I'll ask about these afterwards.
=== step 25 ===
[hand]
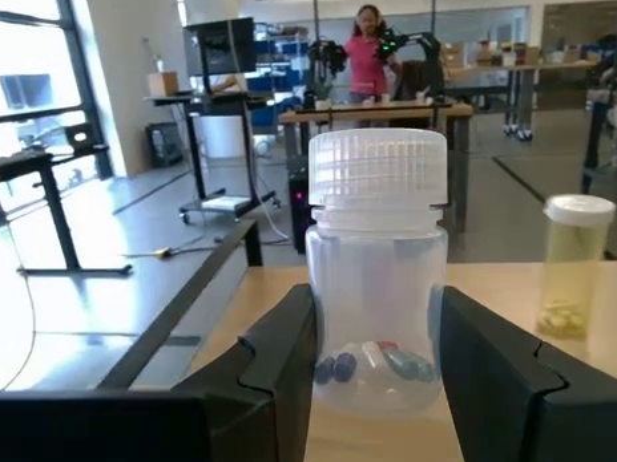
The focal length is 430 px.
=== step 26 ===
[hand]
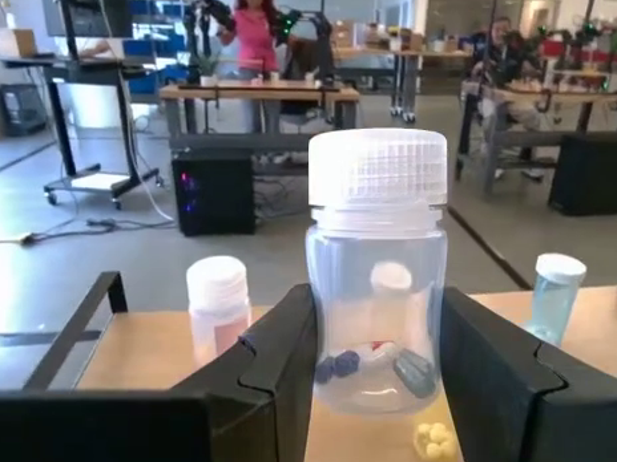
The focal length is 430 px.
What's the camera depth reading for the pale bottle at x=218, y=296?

23 cm.

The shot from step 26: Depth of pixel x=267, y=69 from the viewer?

325 cm.

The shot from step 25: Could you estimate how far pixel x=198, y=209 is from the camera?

333 cm.

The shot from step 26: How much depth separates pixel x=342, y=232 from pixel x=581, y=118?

317 cm.

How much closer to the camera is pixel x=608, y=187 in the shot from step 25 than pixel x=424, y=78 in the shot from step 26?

230 cm.

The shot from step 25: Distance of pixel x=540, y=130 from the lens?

492 cm.

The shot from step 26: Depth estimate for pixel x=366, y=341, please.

9 cm.

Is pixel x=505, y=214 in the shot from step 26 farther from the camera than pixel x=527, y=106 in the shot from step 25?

No.

